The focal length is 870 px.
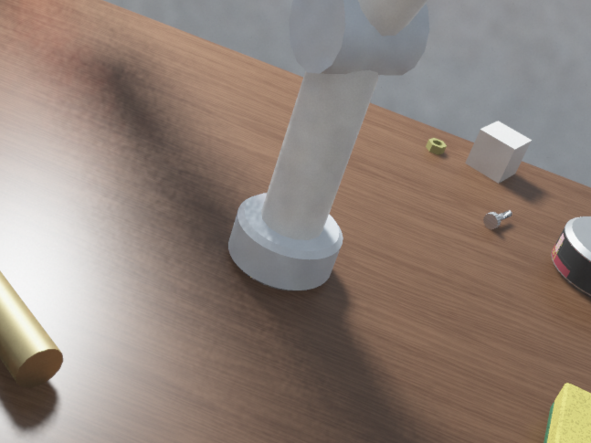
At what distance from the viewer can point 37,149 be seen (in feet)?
2.147

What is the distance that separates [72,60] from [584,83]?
1.817 ft

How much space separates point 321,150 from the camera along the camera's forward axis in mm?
551

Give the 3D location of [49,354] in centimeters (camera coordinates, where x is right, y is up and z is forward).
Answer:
(-12.9, -7.0, 46.0)

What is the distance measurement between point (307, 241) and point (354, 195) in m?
0.152

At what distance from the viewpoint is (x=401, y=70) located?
1.762 ft

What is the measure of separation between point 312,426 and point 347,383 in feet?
0.155

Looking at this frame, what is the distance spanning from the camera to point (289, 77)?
2.930 ft

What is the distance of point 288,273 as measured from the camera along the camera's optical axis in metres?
0.584

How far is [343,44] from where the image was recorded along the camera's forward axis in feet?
1.617

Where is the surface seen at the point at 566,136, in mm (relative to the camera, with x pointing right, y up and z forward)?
(313, 98, 1003)

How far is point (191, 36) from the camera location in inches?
35.69

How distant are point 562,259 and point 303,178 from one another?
0.878 ft

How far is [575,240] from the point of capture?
0.704 m

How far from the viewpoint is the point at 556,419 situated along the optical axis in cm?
53.6

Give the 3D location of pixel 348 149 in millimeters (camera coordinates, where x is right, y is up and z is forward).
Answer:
(34, 46, 560)
